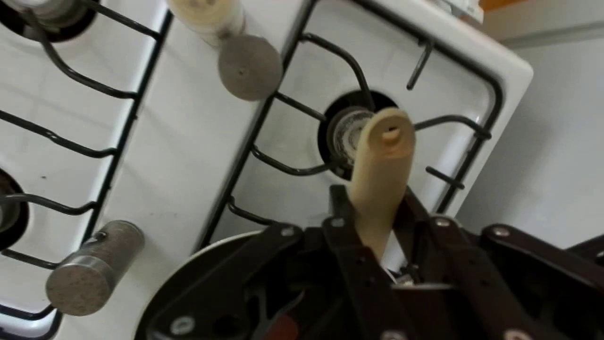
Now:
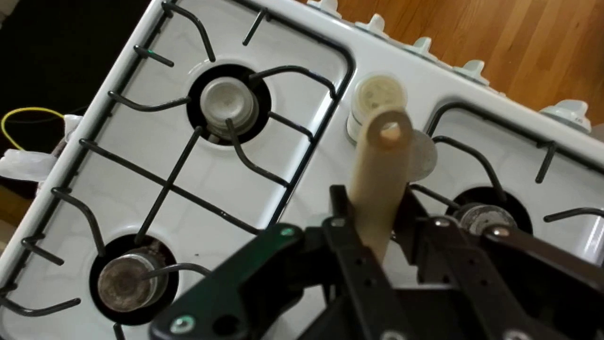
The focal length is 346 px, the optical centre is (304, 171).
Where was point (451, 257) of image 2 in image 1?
on the gripper
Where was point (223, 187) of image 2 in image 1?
[56, 99]
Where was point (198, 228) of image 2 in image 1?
[37, 149]
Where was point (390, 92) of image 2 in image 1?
out of view
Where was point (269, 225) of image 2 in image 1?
[119, 143]
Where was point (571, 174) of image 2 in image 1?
[449, 73]
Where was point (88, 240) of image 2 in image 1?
out of view
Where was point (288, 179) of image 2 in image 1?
[135, 89]
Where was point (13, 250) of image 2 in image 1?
out of view
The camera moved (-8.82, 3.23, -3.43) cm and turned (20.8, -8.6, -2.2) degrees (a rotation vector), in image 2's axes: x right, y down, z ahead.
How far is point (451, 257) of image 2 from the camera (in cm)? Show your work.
Same point in image 1: it moves with the camera, so can't triangulate
Depth ≈ 10.0 cm
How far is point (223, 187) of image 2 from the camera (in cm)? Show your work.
Same point in image 1: (56, 99)
Lens distortion: small
Without the rotation = (56, 99) rotated by (-20.8, 8.6, 2.2) degrees = (130, 219)
Shift in x = 130 − 223 = -93 px
Pixels from centre = 130 − 304 = -174 px
Depth = (focal length × move right − pixels from centre × move ahead) / shift = (346 × (-8.82) − (-174) × (-3.43)) / (-93) = (-3051.72 − 596.82) / (-93) = -3648.54 / (-93) = 39.2 cm
